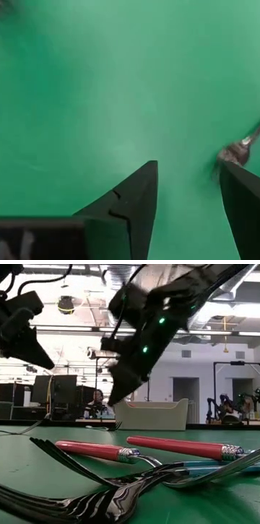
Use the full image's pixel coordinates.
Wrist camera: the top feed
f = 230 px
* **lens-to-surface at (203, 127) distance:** 18.1 centimeters
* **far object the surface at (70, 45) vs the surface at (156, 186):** the surface at (70, 45)
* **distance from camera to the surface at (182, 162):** 17.0 centimeters
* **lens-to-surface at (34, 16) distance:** 18.5 centimeters
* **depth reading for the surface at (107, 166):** 16.2 centimeters
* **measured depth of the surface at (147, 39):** 19.6 centimeters
